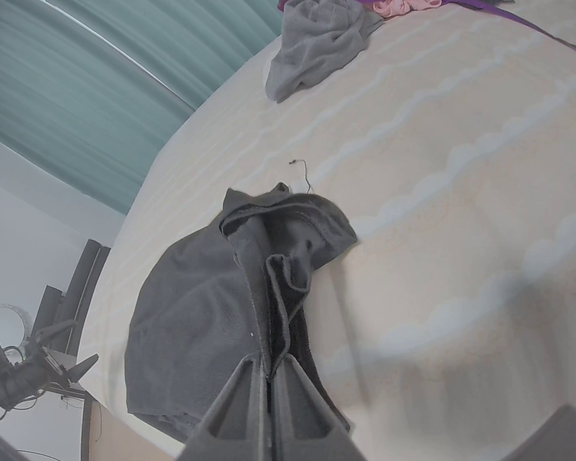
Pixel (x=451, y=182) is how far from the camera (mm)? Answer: about 119 mm
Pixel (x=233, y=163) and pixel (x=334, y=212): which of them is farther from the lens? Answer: pixel (x=233, y=163)
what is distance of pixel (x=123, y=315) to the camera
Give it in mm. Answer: about 347 mm
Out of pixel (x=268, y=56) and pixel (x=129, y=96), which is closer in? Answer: pixel (x=268, y=56)
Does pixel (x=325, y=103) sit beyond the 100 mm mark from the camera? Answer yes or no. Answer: yes
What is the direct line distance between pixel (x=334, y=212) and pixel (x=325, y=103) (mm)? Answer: about 173 mm
